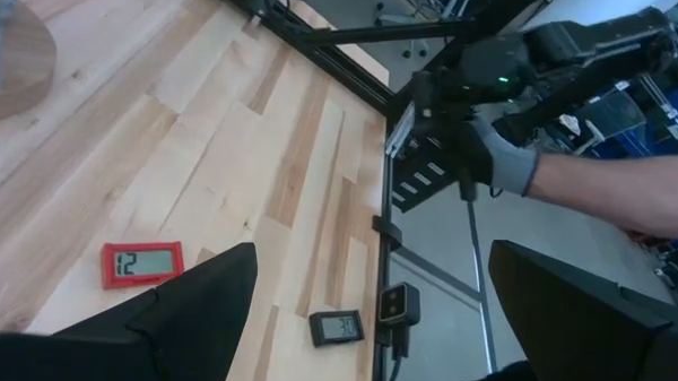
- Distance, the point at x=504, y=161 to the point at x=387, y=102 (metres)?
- Around 0.387 metres, point to point.
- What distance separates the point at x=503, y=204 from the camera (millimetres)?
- Approximately 3200 millimetres.
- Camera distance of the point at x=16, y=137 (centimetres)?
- Depth: 32.3 centimetres.
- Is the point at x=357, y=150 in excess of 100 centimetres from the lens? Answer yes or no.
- No.
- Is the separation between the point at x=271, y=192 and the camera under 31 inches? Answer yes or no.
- Yes.
